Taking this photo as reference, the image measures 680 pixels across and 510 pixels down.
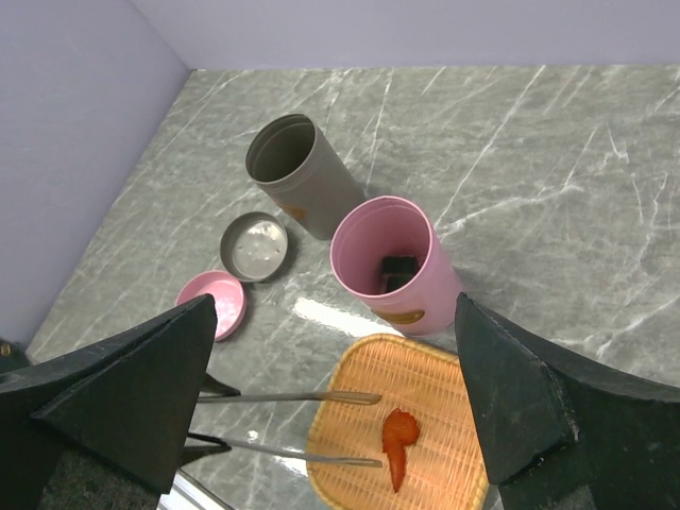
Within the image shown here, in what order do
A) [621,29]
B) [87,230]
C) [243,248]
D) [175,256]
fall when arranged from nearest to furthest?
[621,29], [243,248], [175,256], [87,230]

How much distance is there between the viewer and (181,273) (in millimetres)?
721

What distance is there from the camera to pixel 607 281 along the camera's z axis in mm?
450

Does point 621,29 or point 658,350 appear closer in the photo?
point 658,350

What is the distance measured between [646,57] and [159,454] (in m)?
0.678

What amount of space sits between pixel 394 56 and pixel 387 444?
0.597 meters

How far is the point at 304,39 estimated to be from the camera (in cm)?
75.6

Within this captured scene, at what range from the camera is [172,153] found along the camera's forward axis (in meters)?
0.881

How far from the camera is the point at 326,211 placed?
56.1cm

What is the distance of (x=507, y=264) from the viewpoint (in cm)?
50.2

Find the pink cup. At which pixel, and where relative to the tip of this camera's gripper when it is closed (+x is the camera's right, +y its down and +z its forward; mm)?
(425,292), offset (80, 20, 253)

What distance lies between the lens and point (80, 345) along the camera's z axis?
75.2 centimetres

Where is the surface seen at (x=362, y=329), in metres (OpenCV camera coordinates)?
(0.019, 0.100, 0.541)

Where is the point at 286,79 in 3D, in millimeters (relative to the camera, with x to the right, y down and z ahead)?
(-123, -345, 826)

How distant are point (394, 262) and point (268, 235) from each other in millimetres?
237

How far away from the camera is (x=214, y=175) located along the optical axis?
79.3 cm

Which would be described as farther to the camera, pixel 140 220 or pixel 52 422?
pixel 140 220

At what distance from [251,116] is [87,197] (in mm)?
395
